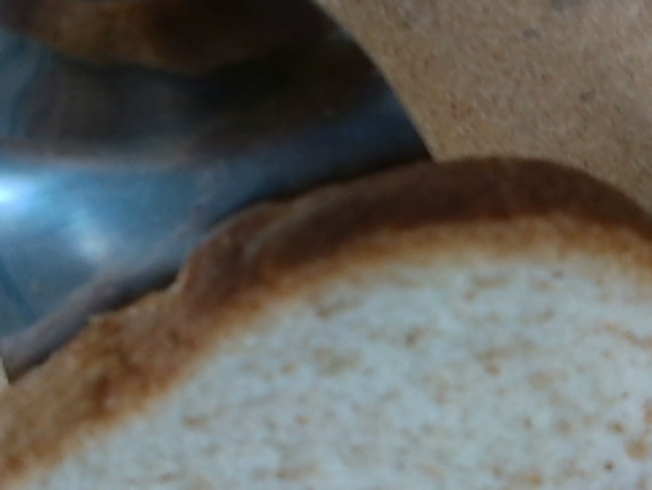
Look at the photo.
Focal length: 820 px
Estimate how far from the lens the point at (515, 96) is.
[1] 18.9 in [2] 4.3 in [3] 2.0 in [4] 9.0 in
[4]
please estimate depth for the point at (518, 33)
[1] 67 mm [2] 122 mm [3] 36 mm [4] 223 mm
[4]
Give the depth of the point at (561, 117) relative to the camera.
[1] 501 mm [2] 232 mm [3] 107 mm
[2]
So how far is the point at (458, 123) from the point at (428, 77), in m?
0.016 m.
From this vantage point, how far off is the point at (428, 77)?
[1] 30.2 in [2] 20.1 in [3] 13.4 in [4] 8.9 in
[4]
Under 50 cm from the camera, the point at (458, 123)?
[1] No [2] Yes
[2]
